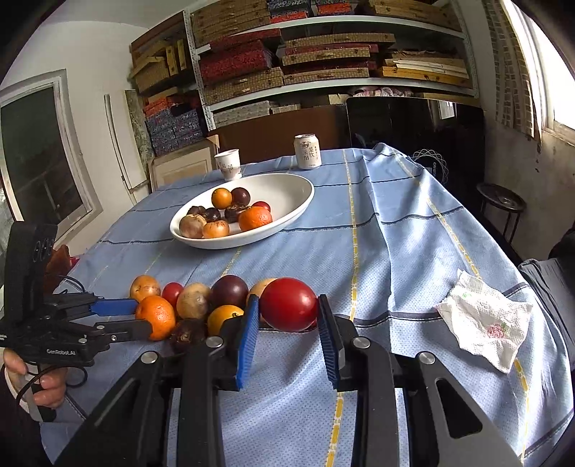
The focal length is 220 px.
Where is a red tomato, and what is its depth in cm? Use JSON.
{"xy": [288, 304], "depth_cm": 11.3}
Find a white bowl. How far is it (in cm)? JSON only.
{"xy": [288, 193], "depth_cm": 41.6}
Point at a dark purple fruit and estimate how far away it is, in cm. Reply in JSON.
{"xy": [230, 291], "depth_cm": 19.9}
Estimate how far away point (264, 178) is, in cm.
46.3
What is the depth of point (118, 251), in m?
0.393
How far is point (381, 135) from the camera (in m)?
1.094
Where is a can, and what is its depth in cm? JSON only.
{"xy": [306, 144], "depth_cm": 51.8}
